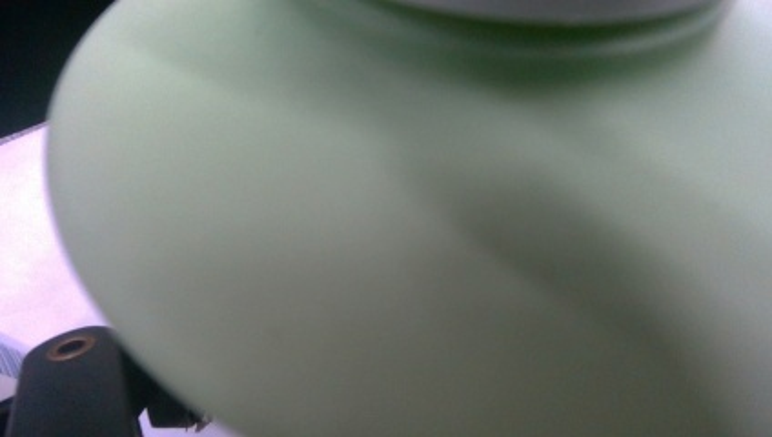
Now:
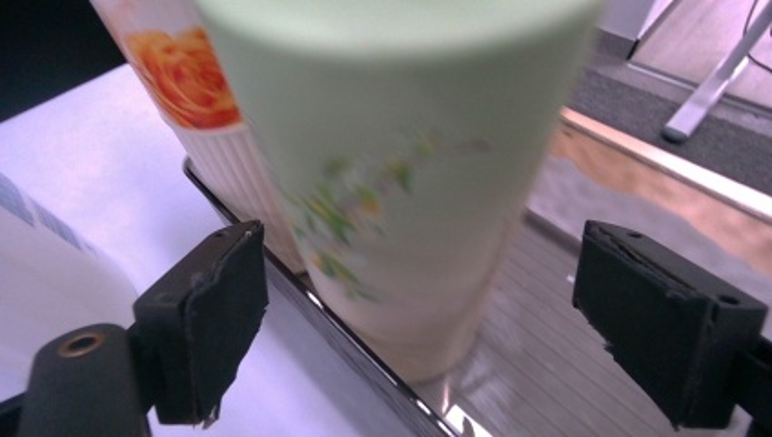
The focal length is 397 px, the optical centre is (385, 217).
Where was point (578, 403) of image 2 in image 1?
out of view
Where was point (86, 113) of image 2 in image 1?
[26, 174]
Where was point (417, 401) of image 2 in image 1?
out of view
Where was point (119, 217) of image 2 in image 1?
[71, 309]
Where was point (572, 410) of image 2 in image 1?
out of view
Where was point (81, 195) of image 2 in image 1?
[21, 280]
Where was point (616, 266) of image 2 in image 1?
on the gripper
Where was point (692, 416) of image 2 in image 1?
on the gripper
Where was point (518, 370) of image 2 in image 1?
out of view
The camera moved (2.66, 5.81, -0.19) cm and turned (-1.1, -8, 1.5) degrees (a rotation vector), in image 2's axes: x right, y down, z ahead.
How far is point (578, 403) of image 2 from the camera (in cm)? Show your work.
Same point in image 1: out of view, so can't triangulate
Depth ~ 19.2 cm
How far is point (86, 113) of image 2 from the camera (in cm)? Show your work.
Same point in image 1: (26, 174)
Lens distortion: small
With the camera's turn undone = (26, 174) rotated by (1.1, 8, -1.5) degrees = (114, 179)
Parallax in y = 179 - 113 = 66 px
Pixels from centre = 179 - 217 = -38 px
Depth = (focal length * move down - pixels from centre * move ahead) / parallax = (397 * 5.81 - (-38) * (-0.19)) / 66 = (2306.57 - 7.22) / 66 = 2299.35 / 66 = 34.8 cm
